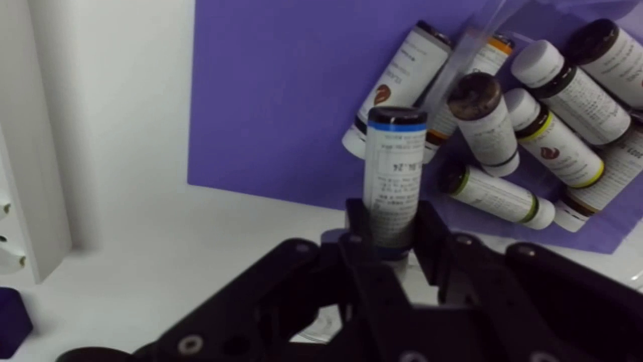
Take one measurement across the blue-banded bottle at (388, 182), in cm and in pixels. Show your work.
True size ~ 2.3 cm
Opposite edges: (363, 180), (420, 186)
Size in pixels = sqrt((420 - 363)**2 + (186 - 180)**2) = 57 px
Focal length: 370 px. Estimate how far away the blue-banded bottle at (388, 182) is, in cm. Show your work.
Distance from the camera = focal length * true size / size in pixels = 370 * 2.3 / 57 = 14.9 cm
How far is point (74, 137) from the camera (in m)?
0.23
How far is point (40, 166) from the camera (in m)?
0.22
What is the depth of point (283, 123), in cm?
22.8
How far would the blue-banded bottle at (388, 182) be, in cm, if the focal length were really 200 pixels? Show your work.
Distance from the camera = focal length * true size / size in pixels = 200 * 2.3 / 57 = 8.1 cm
